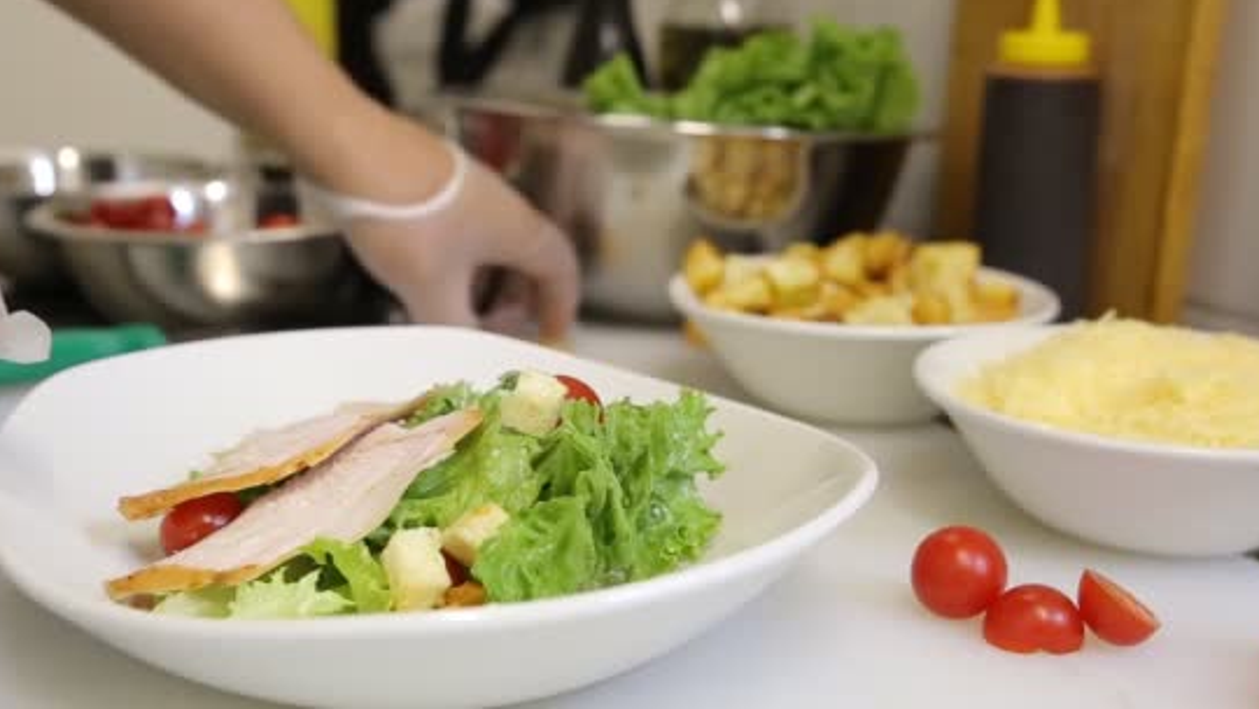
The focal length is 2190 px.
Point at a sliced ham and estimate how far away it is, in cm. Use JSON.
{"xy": [308, 507], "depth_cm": 71.6}
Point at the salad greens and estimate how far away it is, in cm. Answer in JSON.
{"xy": [546, 500], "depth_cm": 72.5}
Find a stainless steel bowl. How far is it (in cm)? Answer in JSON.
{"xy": [677, 187], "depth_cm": 108.4}
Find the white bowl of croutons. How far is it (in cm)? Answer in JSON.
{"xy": [847, 318], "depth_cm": 93.9}
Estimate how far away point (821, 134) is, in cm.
107.2
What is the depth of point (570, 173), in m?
1.119
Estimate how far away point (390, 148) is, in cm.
100.7
